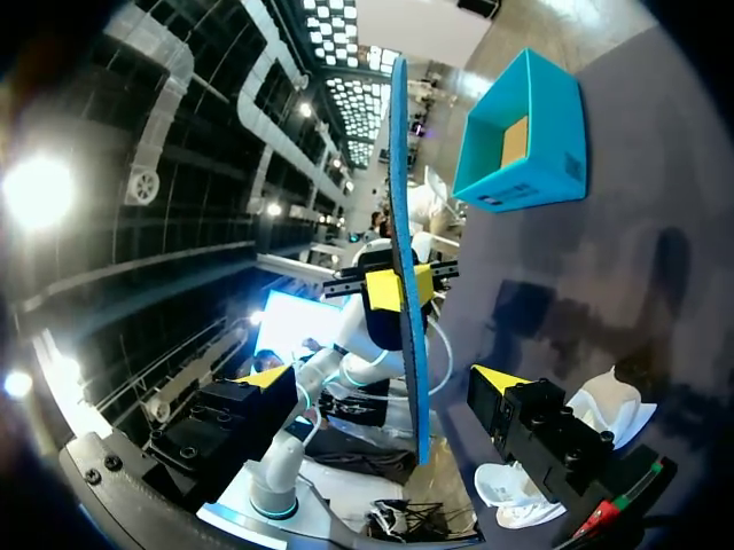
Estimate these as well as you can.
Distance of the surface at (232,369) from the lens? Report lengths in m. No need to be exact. approx. 5.6 metres
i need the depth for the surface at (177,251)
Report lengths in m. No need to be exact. approx. 3.6 metres
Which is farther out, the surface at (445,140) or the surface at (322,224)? the surface at (322,224)
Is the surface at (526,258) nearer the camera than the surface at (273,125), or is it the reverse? the surface at (526,258)
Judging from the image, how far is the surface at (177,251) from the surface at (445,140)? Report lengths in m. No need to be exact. approx. 6.1 metres
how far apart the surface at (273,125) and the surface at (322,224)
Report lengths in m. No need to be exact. approx. 3.5 metres
